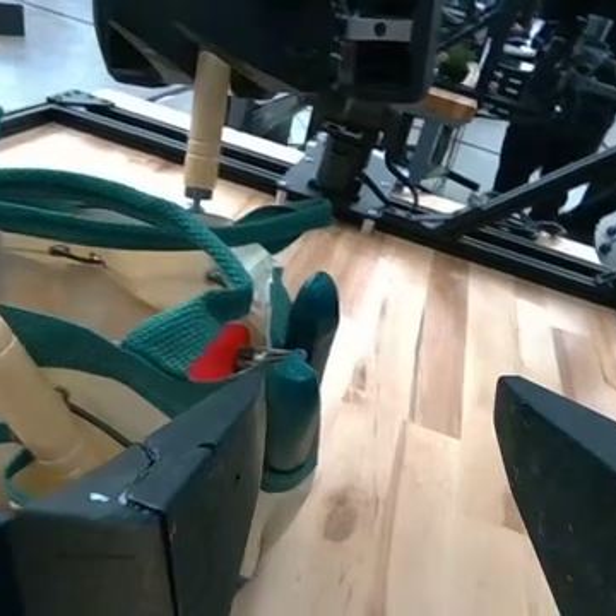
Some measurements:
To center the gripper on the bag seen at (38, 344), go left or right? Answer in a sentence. From the hand's current position, the bag seen at (38, 344) is to the left.
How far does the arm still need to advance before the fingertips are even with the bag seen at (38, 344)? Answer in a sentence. Counting only the direction the gripper points, the bag seen at (38, 344) is ahead of the jaw tips by 0.047 m.
